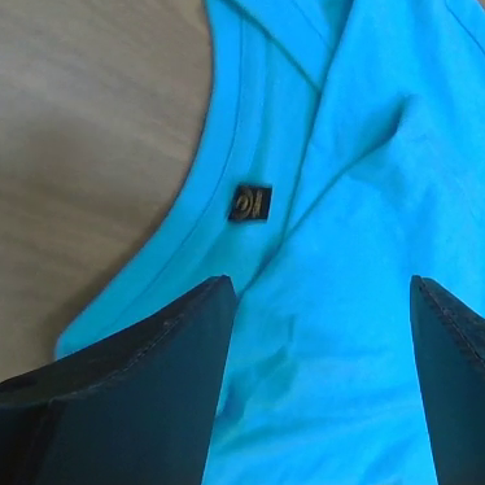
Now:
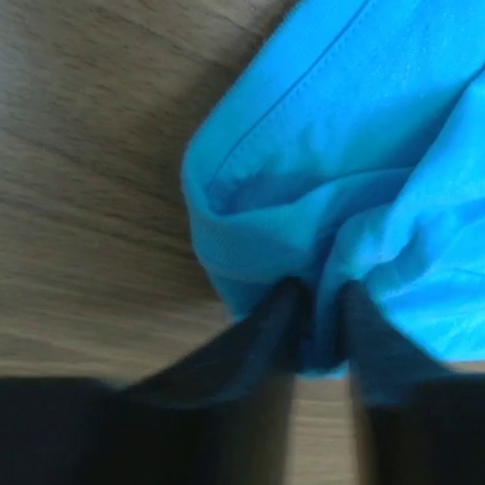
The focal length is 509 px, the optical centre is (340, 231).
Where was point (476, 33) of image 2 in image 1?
[246, 267]
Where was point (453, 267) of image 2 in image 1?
[272, 413]
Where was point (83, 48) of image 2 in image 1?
[13, 311]
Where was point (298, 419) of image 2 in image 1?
on the gripper
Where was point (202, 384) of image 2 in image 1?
on the gripper
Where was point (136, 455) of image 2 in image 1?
on the gripper
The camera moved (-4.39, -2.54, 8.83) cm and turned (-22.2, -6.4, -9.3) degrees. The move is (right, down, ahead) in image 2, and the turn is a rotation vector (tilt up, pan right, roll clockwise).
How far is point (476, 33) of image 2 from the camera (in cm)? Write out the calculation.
In image 1: (246, 267)
Lens distortion: small
Corrected for the turn = (246, 267) rotated by (22.2, 6.4, 9.3) degrees = (313, 54)
Disparity in x = 313 − 476 = -163 px
Pixels from centre = 313 − 340 = -27 px
Depth = (focal length × move right − pixels from centre × move ahead) / disparity = (509 × (-4.39) − (-27) × 8.83) / (-163) = (-2234.51 − (-238.41)) / (-163) = -1996.1 / (-163) = 12.2 cm
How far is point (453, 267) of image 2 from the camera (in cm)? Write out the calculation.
In image 1: (272, 413)
Lens distortion: small
Corrected for the turn = (272, 413) rotated by (22.2, 6.4, 9.3) degrees = (321, 201)
Disparity in x = 321 − 453 = -132 px
Pixels from centre = 321 − 340 = -19 px
Depth = (focal length × move right − pixels from centre × move ahead) / disparity = (509 × (-4.39) − (-19) × 8.83) / (-132) = (-2234.51 − (-167.77)) / (-132) = -2066.74 / (-132) = 15.7 cm
